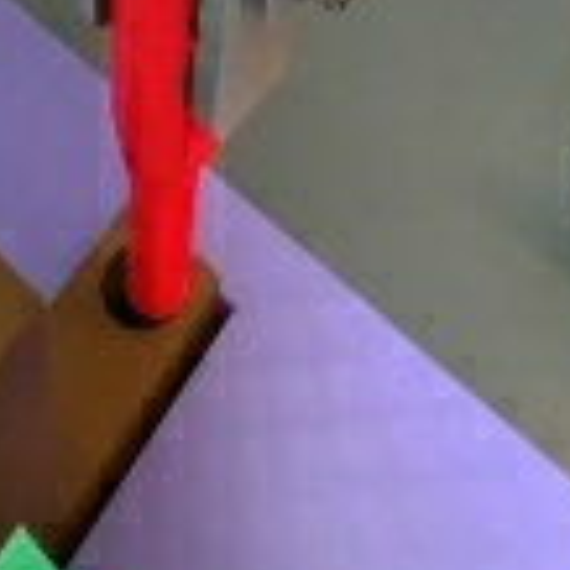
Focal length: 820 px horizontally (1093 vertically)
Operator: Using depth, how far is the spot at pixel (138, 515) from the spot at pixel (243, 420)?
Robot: 3.1cm
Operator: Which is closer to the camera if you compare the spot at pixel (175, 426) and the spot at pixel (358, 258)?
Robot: The spot at pixel (175, 426)
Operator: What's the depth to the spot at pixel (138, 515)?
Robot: 18.9cm
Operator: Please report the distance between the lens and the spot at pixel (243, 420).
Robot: 20.3cm
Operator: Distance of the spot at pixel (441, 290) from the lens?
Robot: 29.5cm
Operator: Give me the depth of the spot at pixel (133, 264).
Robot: 18.4cm
